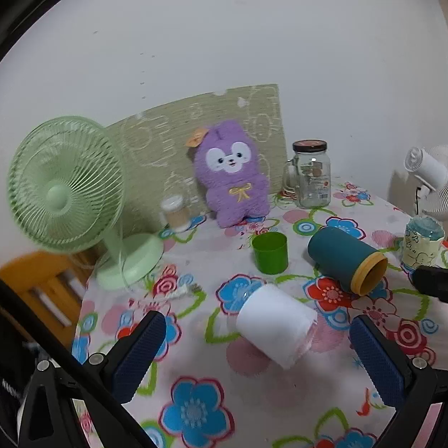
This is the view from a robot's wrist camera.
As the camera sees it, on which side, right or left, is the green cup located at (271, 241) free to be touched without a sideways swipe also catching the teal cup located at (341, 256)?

left

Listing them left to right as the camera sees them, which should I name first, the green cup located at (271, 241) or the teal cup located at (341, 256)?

the green cup

